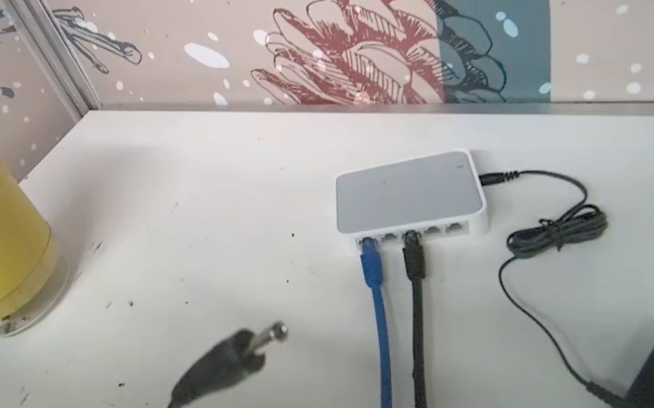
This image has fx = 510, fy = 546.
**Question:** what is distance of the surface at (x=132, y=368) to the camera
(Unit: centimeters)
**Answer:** 37.5

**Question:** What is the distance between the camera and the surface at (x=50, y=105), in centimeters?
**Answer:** 71.7

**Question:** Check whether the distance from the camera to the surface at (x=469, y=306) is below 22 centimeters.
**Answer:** No.

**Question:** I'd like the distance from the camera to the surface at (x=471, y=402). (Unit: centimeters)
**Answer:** 31.2

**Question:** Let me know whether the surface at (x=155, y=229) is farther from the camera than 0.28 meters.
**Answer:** Yes.

